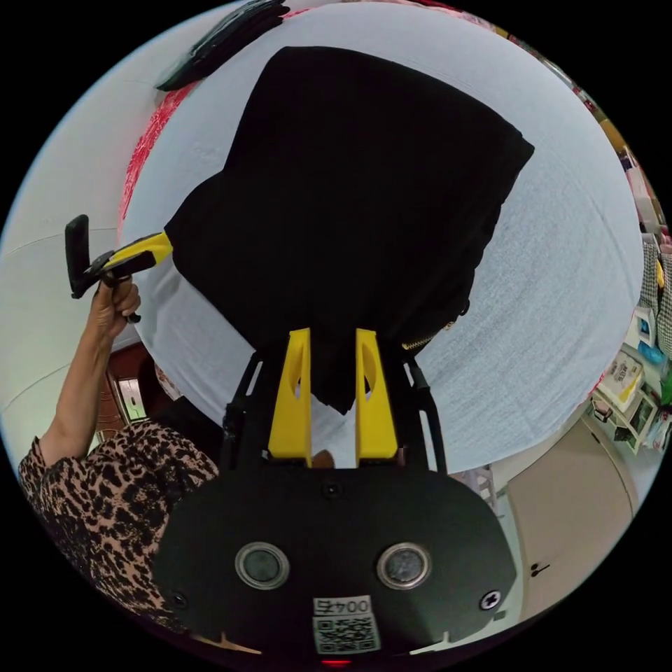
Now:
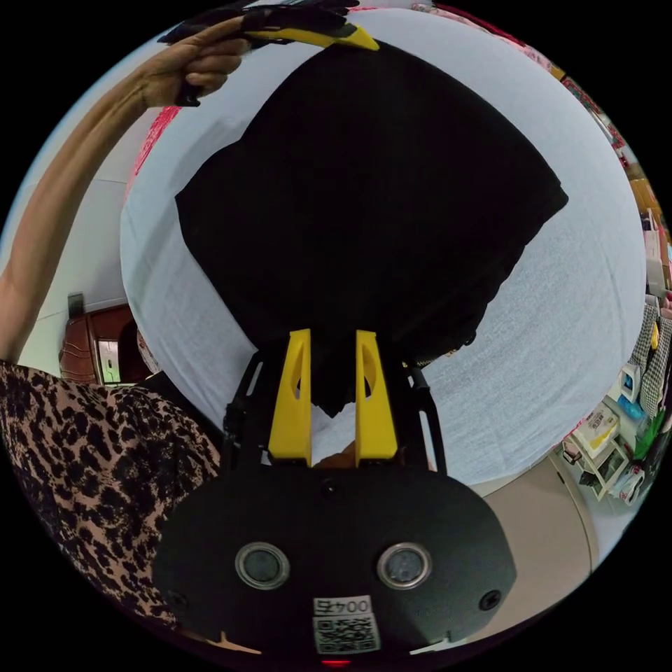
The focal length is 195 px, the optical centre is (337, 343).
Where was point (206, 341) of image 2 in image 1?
[220, 360]
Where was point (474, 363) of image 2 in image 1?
[478, 333]
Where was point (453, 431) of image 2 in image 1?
[472, 406]
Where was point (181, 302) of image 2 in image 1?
[190, 328]
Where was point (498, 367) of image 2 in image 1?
[503, 333]
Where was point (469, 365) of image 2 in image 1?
[473, 335]
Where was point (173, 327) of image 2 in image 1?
[187, 353]
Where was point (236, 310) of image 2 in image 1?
[241, 325]
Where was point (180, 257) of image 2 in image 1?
[182, 288]
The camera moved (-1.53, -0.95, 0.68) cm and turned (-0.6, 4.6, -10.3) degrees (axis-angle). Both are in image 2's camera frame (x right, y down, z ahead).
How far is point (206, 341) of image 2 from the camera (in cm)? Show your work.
Same point in image 1: (220, 360)
Lens distortion: too large to triangulate
Depth ≈ 28.3 cm
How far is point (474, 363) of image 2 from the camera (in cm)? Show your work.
Same point in image 1: (478, 333)
Lens distortion: too large to triangulate
Depth ≈ 19.9 cm
